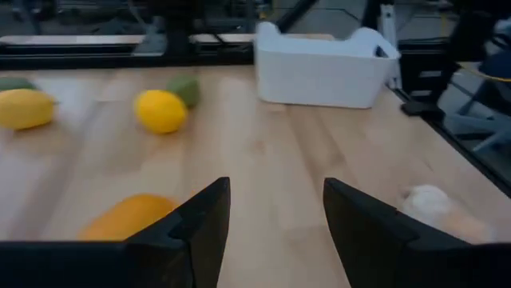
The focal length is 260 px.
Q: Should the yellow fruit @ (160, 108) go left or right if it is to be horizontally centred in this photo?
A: right
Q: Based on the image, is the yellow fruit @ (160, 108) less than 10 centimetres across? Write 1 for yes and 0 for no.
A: 1
